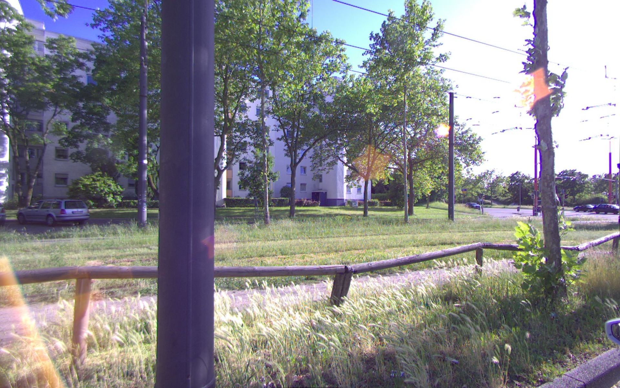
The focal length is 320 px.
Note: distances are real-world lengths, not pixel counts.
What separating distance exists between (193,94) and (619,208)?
32.0m

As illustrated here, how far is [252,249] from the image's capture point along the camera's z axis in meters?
8.24

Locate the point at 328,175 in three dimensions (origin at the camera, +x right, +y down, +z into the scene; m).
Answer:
(2.63, -3.29, 52.02)

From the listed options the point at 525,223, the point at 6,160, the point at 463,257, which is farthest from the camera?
the point at 6,160

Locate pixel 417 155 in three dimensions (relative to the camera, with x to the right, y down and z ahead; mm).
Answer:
(11796, -4393, 35780)

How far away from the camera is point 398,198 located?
156 ft

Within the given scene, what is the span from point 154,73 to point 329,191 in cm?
5006

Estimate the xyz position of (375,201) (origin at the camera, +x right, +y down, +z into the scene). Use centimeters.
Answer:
(1097, 86, 5570)

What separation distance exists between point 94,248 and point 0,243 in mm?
2444

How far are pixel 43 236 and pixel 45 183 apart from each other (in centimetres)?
3292

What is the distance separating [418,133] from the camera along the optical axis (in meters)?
34.3

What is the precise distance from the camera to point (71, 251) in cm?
797

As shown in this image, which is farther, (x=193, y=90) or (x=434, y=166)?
(x=434, y=166)

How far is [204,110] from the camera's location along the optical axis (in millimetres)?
1967

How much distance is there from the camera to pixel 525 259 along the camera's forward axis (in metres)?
4.65

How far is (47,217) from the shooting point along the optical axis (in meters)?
17.5

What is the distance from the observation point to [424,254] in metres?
7.71

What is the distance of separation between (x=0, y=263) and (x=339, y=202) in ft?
155

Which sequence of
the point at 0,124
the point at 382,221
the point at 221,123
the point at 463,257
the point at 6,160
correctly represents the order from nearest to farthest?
1. the point at 463,257
2. the point at 382,221
3. the point at 221,123
4. the point at 0,124
5. the point at 6,160

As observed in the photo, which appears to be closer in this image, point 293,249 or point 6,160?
point 293,249

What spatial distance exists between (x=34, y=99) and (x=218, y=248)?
88.6ft

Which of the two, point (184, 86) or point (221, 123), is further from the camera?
point (221, 123)

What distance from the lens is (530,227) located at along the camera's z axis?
4.41m
